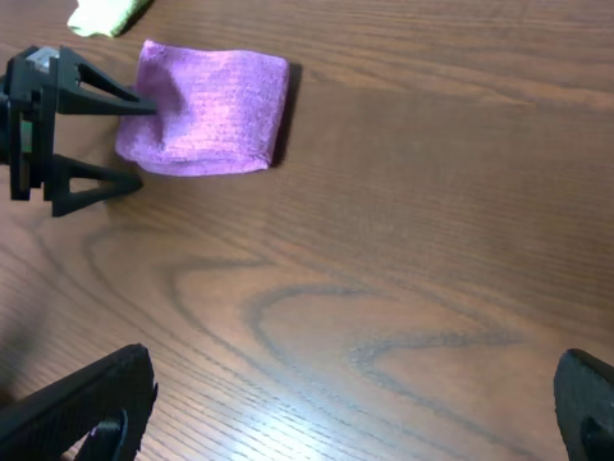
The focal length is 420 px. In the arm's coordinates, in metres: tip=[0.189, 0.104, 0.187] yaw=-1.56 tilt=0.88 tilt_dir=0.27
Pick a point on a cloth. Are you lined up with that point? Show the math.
Cloth: at (218, 90)
Spot straight below the gripper: (440, 399)
Error right in the image ≈ -0.172 m
Error up in the image ≈ 0.258 m
Image right, in the arm's axes = (cos(yaw), sin(yaw)) = (cos(-1.56), sin(-1.56)) = (0.011, -1.000)
Image up, in the arm's axes = (-sin(yaw), cos(yaw)) = (1.000, 0.011)
Move = error right × image right + error up × image up = -0.172 × (0.011, -1.000) + 0.258 × (1.000, 0.011) = (0.256, 0.175) m
Target = tip + move = (0.189, 0.104) + (0.256, 0.175) = (0.445, 0.279) m
Distance to move = √(0.256² + 0.175²) = 0.310 m
Lined up (within 0.02 m)? 0.310 ≥ 0.02, so no
